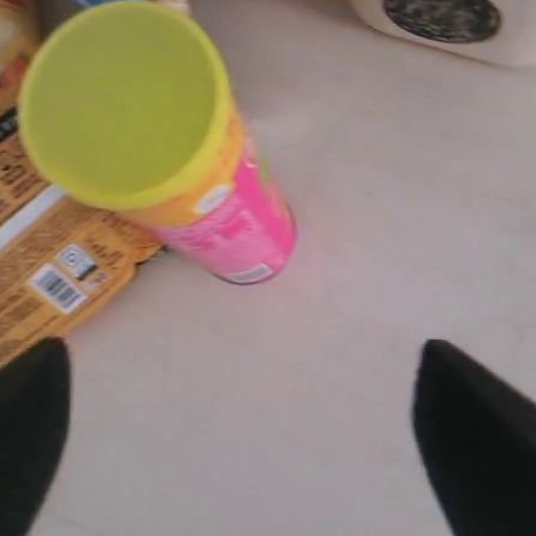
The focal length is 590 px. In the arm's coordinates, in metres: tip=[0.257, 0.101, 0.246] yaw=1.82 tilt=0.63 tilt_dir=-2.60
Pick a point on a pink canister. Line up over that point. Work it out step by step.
Pink canister: at (178, 163)
Going straight down, the gripper lands at: (324, 375)
Offset right in the image ≈ -0.033 m
Offset up in the image ≈ 0.066 m
Image right, in the arm's axes = (cos(yaw), sin(yaw)) = (cos(1.82), sin(1.82)) = (-0.247, 0.969)
Image up, in the arm's axes = (-sin(yaw), cos(yaw)) = (-0.969, -0.247)
Move = offset right · image right + offset up · image up = -0.033 · (-0.247, 0.969) + 0.066 · (-0.969, -0.247) = (-0.056, -0.048) m
Target = tip + move = (0.257, 0.101) + (-0.056, -0.048) = (0.201, 0.053) m
Length of the move = √((-0.056)² + (-0.048)²) = 0.074 m
Already lined up (within 0.02 m)? 0.074 ≥ 0.02, so no
